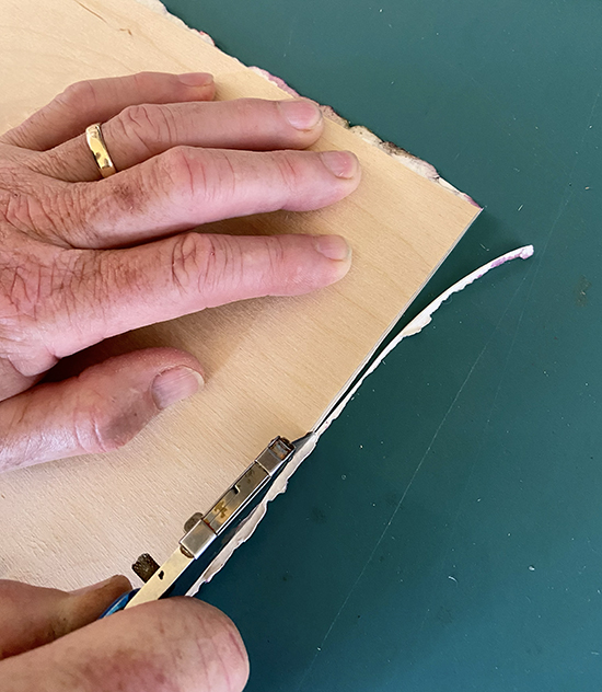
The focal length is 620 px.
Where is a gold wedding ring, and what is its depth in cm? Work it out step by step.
Position in the image: (100, 150)
Edge pixels: (90, 125), (108, 175)
Span in the image = √((108 − 90)² + (175 − 125)²) = 53 px
Physical span ≈ 1.8 cm
Depth = focal length × physical span / span in the image = 620 × 1.8 / 53 = 21.1 cm
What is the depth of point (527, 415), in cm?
23.8
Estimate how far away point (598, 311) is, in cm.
24.2
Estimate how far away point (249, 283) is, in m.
0.192
